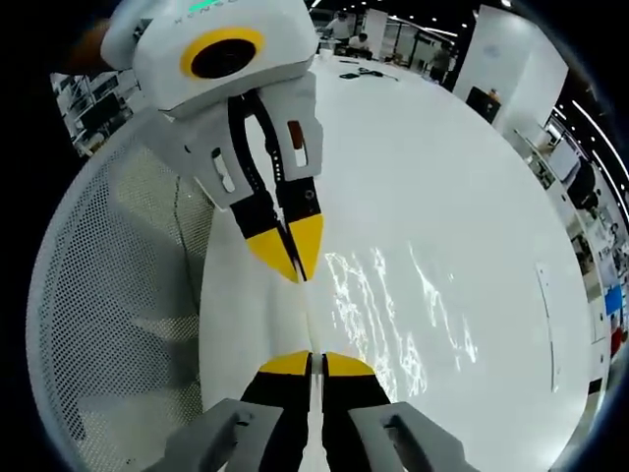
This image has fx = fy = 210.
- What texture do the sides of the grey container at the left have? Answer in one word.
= Mesh
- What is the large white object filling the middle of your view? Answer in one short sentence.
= It is a white table with a shiny top.
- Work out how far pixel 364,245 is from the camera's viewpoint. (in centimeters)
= 22.9
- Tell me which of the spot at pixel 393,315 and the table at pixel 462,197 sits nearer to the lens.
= spot at pixel 393,315
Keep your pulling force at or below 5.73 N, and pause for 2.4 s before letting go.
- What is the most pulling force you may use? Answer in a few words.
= 5.73 N
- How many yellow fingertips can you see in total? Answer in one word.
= Four
